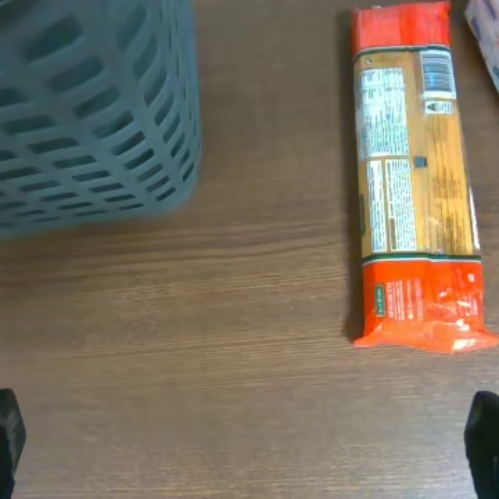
Which side of the photo is the barcode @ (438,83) not on, left or right? left
Which side should I shove the orange snack pack from, left or right, so it slides out of the frame across the closer side edge? left
Suppose the gripper grabbed at its current spot and missed the orange snack pack; from the camera's view, was the miss to the right or left of the orange snack pack? left
If a curtain were drawn across the photo starting from the right edge, would the barcode be hidden before the centre is? yes
If the robot must leave behind whichever item appears nearer the bottom of the photo, which of the barcode or the orange snack pack does it take? the barcode
